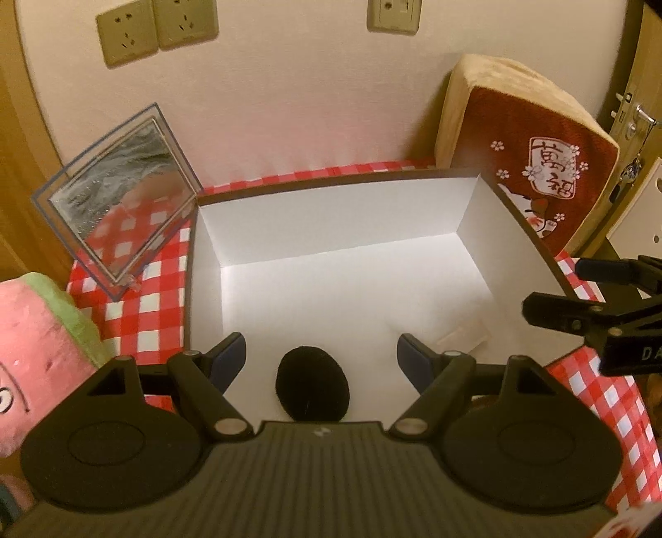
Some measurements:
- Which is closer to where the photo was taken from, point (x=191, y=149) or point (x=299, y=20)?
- Point (x=299, y=20)
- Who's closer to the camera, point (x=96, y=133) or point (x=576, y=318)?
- Point (x=576, y=318)
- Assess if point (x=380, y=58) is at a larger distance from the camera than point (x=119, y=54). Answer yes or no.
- Yes
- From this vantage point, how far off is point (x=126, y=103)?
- 34.6cm
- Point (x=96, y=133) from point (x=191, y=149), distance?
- 17.0cm
